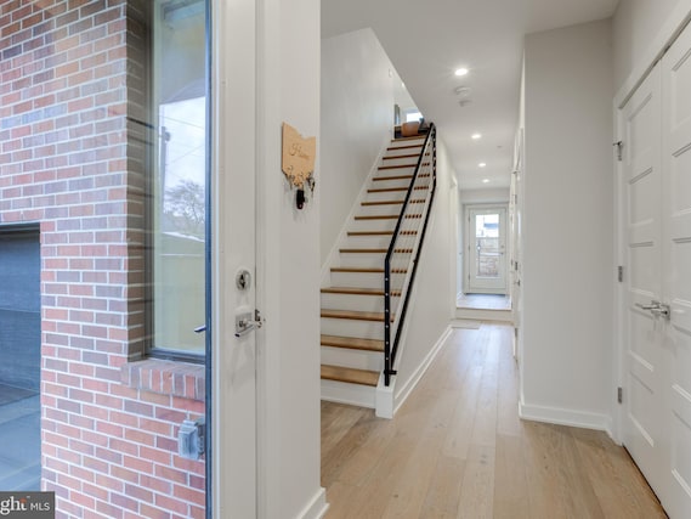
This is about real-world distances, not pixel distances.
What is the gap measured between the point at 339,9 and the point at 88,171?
187 centimetres

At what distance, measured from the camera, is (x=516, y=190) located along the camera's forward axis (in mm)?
4045

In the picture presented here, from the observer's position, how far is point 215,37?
1.05 metres

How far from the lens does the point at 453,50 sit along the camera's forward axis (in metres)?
2.68

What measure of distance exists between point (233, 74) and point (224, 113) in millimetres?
132

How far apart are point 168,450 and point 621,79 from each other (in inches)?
116

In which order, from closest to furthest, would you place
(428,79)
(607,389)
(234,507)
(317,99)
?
(234,507) < (317,99) < (607,389) < (428,79)

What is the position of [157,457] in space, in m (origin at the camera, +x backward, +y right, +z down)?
(-1.27, -0.65, 0.68)

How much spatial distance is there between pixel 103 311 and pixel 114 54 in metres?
0.93

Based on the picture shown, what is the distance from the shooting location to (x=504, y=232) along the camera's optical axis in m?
8.56

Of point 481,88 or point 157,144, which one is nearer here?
point 157,144

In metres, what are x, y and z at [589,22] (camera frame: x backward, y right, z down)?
(-2.29, 1.60, -1.55)

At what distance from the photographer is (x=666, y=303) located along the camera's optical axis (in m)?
1.56

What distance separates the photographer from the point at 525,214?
2492 mm

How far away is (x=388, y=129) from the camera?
579cm

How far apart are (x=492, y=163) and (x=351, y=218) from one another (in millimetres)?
3196

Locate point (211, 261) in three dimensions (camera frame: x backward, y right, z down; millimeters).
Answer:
(-1063, -387, 7)

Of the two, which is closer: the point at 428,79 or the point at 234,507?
the point at 234,507

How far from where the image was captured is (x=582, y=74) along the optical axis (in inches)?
91.3

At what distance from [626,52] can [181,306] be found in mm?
2655

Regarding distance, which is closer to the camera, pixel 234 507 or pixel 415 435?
pixel 234 507

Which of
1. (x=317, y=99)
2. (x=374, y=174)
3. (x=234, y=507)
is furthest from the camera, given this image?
(x=374, y=174)

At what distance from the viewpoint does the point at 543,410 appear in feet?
7.88
